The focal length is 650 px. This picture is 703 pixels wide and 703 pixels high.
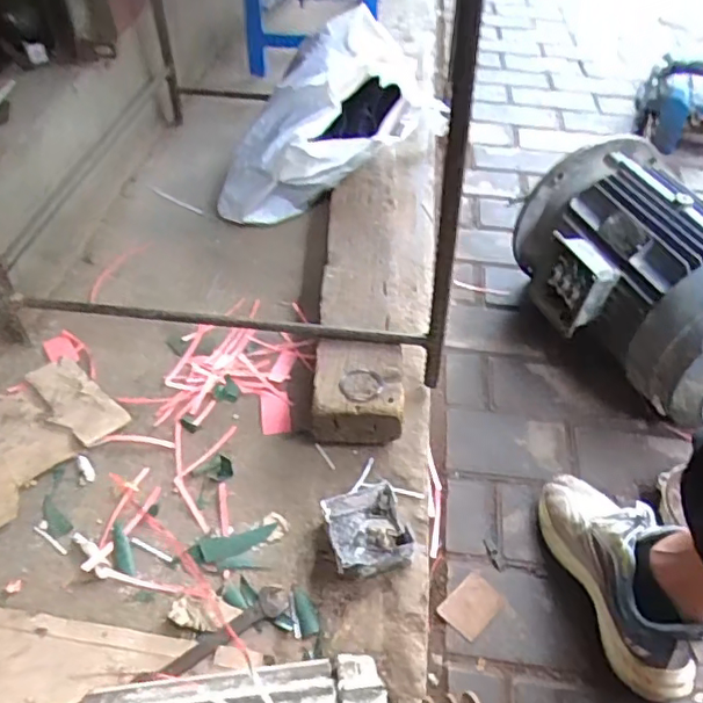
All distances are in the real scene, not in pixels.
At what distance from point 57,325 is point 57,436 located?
19.6cm

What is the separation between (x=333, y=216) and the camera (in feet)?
3.105

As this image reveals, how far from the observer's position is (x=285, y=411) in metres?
0.756

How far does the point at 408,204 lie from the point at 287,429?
20.31 inches

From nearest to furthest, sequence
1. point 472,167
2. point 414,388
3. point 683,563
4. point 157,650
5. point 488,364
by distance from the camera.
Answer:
point 157,650 → point 683,563 → point 414,388 → point 488,364 → point 472,167

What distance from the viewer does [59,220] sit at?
0.959m

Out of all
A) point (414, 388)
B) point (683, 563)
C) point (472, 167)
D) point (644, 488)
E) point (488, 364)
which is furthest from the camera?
point (472, 167)

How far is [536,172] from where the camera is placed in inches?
61.83

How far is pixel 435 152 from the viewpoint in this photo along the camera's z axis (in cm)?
119.8

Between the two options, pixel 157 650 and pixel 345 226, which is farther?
pixel 345 226

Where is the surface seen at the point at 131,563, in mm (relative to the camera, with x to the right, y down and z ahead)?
(-211, 203, 627)

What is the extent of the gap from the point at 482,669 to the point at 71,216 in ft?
2.773

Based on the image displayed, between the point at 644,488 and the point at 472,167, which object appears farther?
the point at 472,167

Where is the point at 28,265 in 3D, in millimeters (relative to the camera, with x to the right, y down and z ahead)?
(-427, -114, 864)

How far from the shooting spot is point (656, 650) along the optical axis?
66.8 centimetres

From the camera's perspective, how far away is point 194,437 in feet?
2.398

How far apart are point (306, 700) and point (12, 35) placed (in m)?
1.101

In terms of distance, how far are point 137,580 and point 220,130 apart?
90.7 cm

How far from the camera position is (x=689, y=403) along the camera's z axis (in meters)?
0.894

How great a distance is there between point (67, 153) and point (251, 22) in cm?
92.5

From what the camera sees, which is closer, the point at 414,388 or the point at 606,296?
the point at 414,388

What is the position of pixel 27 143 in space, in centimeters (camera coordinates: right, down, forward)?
(-44.4, -28.6, 89.4)

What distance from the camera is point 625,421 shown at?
99.0 cm
